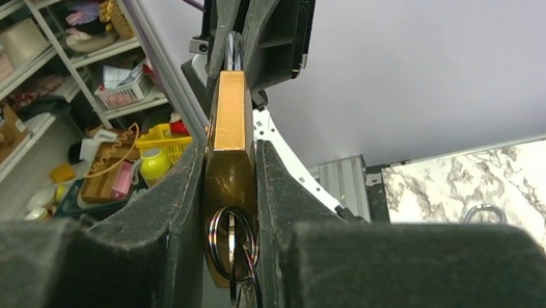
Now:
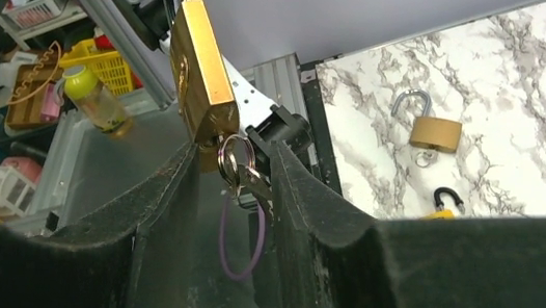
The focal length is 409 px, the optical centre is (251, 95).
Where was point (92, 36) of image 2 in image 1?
[168, 121]
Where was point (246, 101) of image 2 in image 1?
hidden
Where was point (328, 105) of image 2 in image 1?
[393, 211]
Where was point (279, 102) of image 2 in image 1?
[343, 201]
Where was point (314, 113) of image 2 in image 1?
[377, 218]
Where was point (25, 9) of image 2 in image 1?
[114, 92]
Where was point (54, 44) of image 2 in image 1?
[134, 125]
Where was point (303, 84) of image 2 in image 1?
[368, 187]
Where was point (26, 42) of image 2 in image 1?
[110, 121]
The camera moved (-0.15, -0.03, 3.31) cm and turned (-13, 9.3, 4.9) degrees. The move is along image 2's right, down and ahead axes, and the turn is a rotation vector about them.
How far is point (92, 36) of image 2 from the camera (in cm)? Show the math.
Same point in image 1: (168, 121)
Lens distortion: small
Without the rotation = (168, 121) rotated by (13, -9.3, -4.9) degrees = (93, 37)
Parallax in x = 93 - 92 = 1 px, too small to triangulate
Depth by eye: about 230.4 cm
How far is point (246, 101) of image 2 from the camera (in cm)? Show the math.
Same point in image 1: hidden, so can't triangulate
Depth by eye: about 57.3 cm
